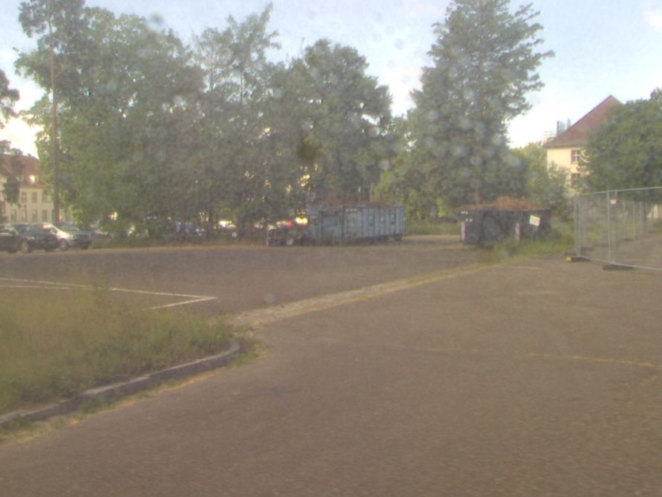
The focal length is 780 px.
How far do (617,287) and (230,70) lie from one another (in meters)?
21.8

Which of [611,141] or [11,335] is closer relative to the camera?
[11,335]

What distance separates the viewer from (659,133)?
73.5 m

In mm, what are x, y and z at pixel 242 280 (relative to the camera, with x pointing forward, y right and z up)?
(17739, -2042, -703)

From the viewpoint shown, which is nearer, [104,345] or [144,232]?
[104,345]

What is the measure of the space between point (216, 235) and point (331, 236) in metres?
6.83

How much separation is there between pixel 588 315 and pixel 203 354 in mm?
6416

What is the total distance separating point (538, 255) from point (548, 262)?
3783mm

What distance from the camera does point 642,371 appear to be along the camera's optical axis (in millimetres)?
7820

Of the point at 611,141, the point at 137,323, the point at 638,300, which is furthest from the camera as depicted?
the point at 611,141

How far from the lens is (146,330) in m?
8.50

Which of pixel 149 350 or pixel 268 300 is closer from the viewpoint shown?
pixel 149 350

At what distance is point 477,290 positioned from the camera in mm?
15980

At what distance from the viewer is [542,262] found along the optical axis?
24.9 m

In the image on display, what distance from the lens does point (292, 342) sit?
9575 mm

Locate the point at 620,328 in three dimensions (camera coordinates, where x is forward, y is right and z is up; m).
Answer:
(10.74, 3.76, -1.00)

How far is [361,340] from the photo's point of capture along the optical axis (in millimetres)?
9847

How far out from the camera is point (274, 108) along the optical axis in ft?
122

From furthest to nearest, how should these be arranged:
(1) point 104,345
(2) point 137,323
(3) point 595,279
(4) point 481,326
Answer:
(3) point 595,279 > (4) point 481,326 > (2) point 137,323 > (1) point 104,345

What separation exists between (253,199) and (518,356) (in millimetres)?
27252

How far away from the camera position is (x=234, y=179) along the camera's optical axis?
115 ft

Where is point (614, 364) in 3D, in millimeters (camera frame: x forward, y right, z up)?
(8187, 2793, -1102)

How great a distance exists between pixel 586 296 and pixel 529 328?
4680 mm
